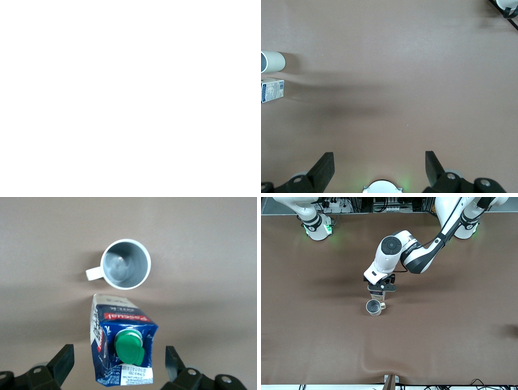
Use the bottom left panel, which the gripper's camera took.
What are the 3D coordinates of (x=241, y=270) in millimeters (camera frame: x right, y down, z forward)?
(304, -67, 418)

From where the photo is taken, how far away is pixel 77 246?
320 mm

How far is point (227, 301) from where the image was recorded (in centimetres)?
42.4

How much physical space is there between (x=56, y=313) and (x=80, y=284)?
0.259 ft

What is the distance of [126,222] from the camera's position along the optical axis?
1.093 ft

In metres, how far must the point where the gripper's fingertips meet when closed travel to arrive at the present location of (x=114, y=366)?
0.01

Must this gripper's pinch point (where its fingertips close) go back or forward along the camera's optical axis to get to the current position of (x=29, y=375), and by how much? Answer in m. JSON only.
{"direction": "back", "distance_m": 0.065}

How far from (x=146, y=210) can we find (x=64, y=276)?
0.23 meters

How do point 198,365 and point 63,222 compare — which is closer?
point 63,222

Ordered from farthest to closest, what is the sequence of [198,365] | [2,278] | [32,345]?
[198,365], [32,345], [2,278]

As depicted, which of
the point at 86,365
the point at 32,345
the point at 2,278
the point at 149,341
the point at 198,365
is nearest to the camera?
the point at 149,341

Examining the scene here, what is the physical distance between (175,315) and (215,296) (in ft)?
0.40

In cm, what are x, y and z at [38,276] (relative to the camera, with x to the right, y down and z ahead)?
(-18.5, -3.8, 31.4)

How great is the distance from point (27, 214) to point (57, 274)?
0.402 feet

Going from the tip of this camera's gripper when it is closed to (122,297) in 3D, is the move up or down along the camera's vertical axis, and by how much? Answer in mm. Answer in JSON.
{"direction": "up", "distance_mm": 57}

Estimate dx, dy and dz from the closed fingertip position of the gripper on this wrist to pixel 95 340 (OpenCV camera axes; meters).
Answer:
(-0.032, -0.006, 0.029)

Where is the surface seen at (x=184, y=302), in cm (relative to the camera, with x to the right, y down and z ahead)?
(14.0, 1.8, 39.5)

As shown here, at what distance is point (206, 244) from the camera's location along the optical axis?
382 mm

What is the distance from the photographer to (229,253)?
1.313 feet

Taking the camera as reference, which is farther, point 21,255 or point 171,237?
point 171,237

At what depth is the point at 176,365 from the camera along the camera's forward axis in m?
0.12

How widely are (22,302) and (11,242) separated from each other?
117mm

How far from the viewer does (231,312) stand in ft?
1.42

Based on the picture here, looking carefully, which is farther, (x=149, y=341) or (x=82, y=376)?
(x=82, y=376)

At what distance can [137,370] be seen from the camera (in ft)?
0.56

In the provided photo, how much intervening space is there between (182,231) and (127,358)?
0.32 meters

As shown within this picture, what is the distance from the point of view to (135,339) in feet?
0.52
